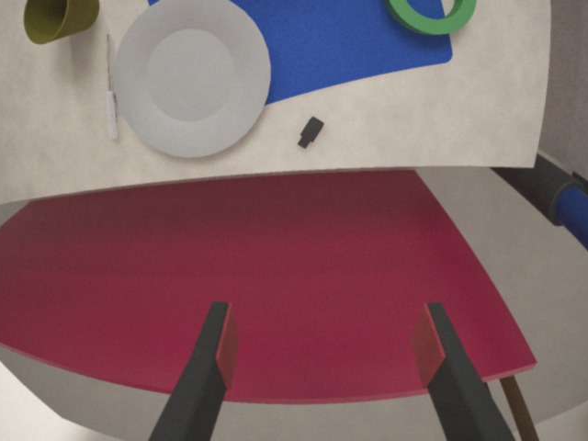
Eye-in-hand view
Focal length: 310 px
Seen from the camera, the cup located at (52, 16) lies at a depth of 249 mm.
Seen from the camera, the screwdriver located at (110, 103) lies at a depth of 335 mm.
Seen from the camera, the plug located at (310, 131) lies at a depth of 354 mm.
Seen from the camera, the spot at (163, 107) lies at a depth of 346 mm.
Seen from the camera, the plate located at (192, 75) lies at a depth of 325 mm.
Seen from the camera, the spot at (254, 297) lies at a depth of 559 mm.
